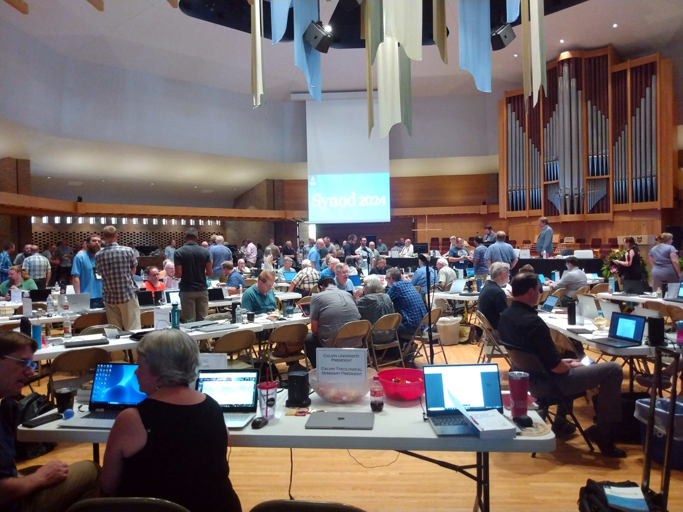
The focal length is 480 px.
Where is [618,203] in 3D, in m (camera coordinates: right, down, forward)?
(7.40, -1.41, 12.76)

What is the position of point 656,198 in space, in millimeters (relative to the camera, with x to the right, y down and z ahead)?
(7947, -1449, 12055)

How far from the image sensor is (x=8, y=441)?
185cm

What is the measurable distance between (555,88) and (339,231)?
8.84m

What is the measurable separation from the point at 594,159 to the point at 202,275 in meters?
11.6

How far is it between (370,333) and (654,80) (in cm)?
1157

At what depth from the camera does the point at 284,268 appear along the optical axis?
32.4 ft

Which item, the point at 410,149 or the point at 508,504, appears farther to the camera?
the point at 410,149

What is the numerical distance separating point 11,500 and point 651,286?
405 inches

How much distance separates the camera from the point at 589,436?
3.52m

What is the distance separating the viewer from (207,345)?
539 centimetres

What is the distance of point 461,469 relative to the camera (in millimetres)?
2500

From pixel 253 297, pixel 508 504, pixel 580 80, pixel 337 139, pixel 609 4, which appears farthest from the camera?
pixel 337 139

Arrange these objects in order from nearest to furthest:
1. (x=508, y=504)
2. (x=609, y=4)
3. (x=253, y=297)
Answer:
(x=508, y=504) < (x=253, y=297) < (x=609, y=4)

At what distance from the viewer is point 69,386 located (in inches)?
152

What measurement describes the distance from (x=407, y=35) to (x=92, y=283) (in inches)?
216

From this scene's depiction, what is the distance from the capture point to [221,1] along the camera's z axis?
27.5 ft

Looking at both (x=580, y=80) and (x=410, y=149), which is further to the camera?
(x=410, y=149)

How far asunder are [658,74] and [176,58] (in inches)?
490

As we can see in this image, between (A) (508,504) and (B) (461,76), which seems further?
(B) (461,76)

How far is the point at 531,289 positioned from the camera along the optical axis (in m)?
3.42

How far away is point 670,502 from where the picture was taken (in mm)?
2639

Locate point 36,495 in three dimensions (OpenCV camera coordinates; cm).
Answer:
(-119, 93, 187)
